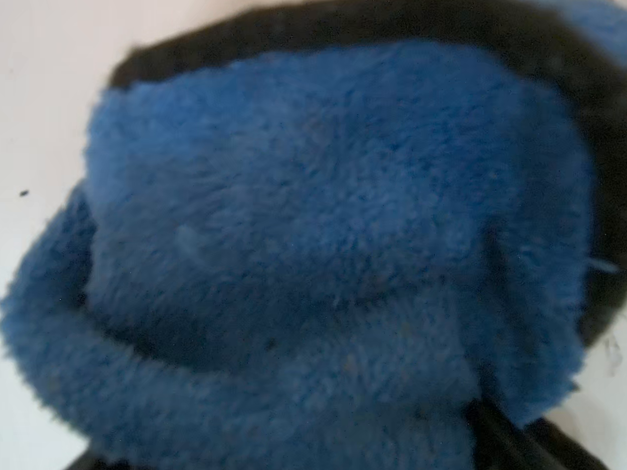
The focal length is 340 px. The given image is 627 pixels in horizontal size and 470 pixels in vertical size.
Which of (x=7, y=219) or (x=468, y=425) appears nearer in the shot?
(x=468, y=425)

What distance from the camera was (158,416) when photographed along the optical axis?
0.214 ft

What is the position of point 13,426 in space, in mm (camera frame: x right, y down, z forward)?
(-101, 60, 113)

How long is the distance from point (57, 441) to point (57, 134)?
9.6 cm

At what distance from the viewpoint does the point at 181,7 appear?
110mm

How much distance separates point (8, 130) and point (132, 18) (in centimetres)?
5.6

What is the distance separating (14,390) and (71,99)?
94mm

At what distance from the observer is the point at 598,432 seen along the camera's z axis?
10.6 cm

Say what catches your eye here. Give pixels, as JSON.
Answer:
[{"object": "blue rag", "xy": [315, 215]}]

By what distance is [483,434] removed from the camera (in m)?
0.075

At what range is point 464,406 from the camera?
0.080 meters

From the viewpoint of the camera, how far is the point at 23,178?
0.113 m

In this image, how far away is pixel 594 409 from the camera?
10.6 centimetres

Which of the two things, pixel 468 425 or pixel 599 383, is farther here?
pixel 599 383

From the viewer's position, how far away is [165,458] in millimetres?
65

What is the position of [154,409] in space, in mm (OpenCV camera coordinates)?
(-31, 32, 66)
